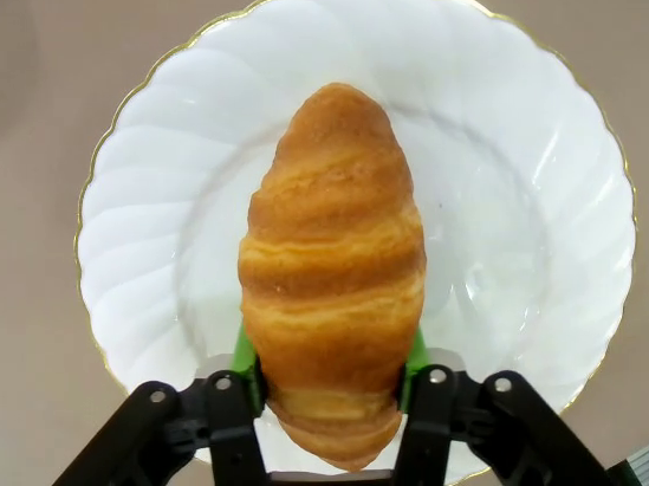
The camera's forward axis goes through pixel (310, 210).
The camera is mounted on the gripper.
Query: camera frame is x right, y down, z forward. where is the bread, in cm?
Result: [0.6, 1.1, 11.2]
